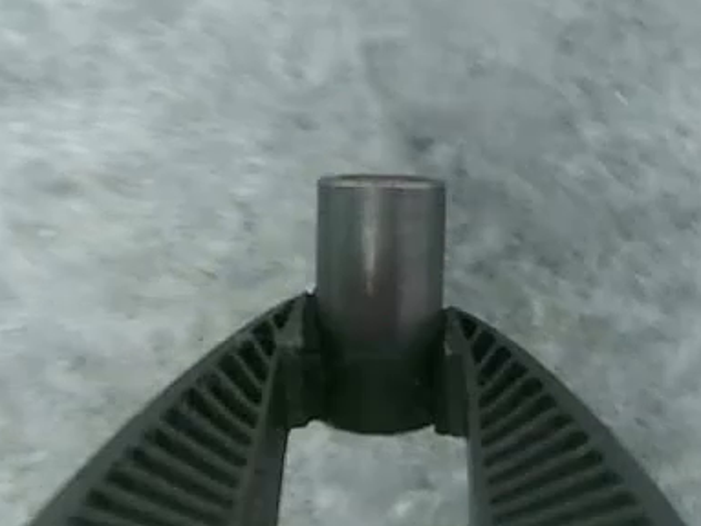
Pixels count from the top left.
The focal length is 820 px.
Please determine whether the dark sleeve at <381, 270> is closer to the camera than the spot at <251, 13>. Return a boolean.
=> True
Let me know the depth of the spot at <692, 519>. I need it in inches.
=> 6.1 in
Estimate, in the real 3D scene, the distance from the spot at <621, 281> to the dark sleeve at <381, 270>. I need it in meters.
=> 0.061 m
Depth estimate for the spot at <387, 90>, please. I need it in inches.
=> 6.5 in
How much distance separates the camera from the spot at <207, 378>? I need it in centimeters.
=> 11.2 cm
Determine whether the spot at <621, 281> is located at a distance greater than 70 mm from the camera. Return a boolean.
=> True
